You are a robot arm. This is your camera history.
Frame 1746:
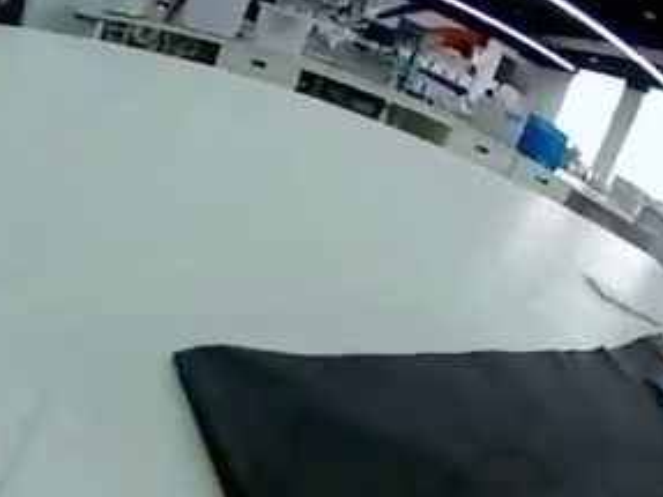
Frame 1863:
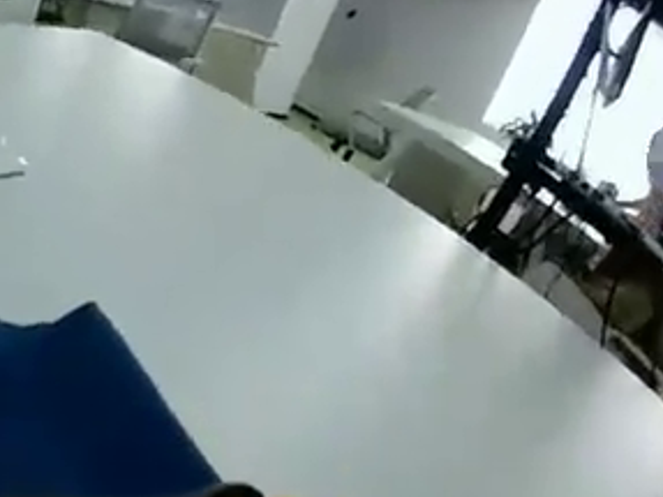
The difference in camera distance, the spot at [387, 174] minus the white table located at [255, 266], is 218 cm.
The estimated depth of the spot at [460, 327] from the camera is 37 cm.
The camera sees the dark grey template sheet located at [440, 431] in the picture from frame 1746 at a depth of 18 cm.
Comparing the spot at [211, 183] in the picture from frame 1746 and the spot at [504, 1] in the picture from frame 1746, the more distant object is the spot at [504, 1] in the picture from frame 1746.
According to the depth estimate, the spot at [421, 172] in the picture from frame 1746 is 67 cm from the camera.
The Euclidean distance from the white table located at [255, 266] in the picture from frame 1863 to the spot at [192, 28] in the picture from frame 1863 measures 236 cm.
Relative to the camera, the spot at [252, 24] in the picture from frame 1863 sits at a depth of 385 cm.
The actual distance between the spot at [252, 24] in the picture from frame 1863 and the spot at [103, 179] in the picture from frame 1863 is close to 403 cm.
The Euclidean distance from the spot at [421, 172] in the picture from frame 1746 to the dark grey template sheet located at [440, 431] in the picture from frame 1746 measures 52 cm.
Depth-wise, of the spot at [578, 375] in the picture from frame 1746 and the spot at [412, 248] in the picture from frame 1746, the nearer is the spot at [578, 375] in the picture from frame 1746.
